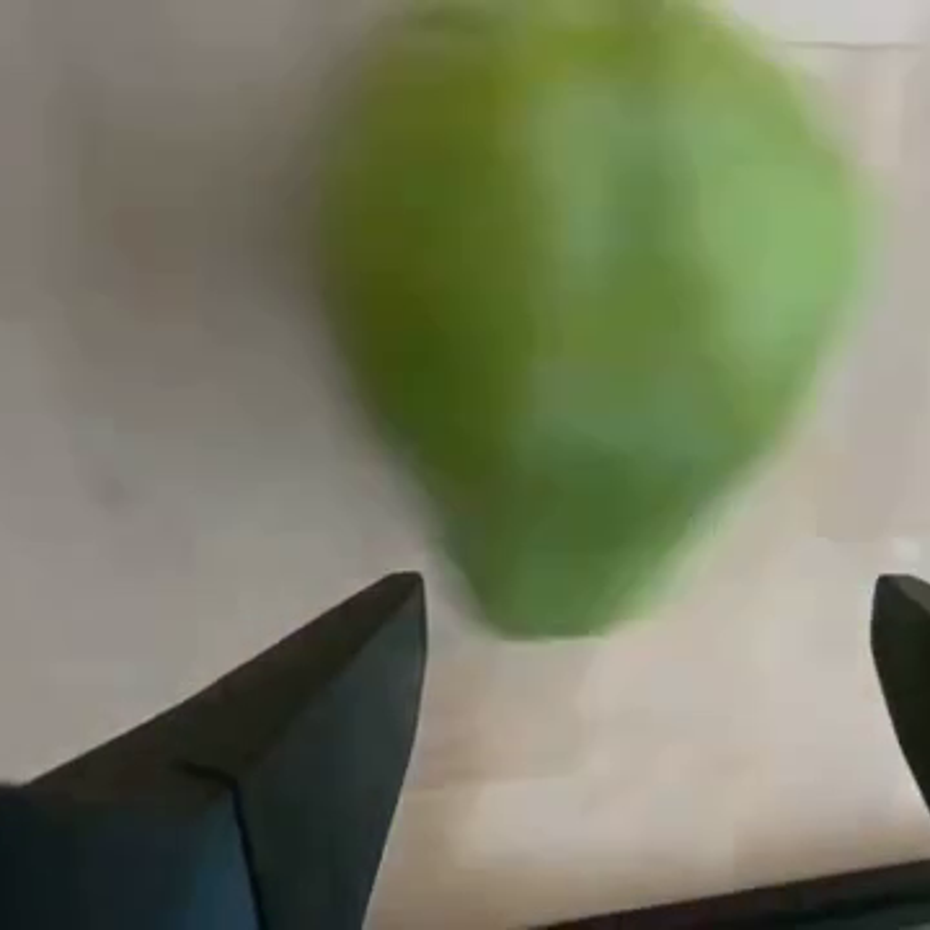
Question: What forward advance puts the fingertips level with the green pepper at pixel <582, 298>?
1) 5.4 centimetres 2) 2.6 centimetres
Answer: 1

Question: Within 2 centimetres, is the end effector aimed at the green pepper at pixel <582, 298>?
1) No 2) Yes
Answer: 1

